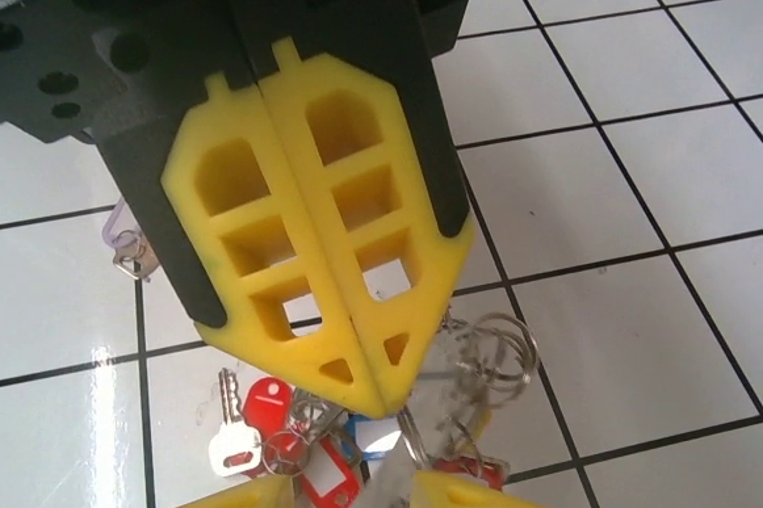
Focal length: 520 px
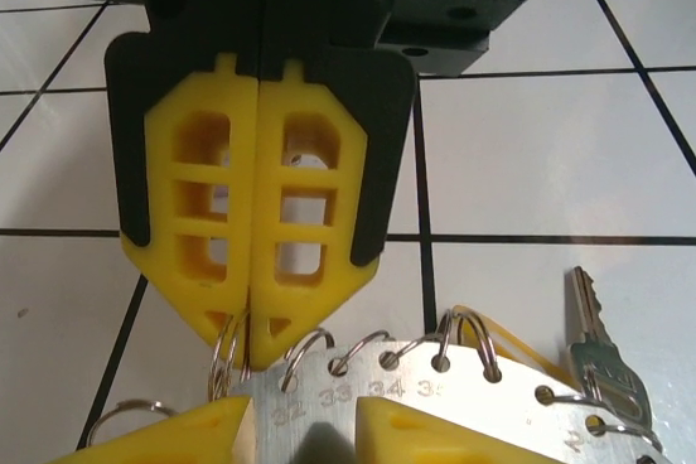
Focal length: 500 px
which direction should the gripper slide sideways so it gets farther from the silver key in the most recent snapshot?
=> left
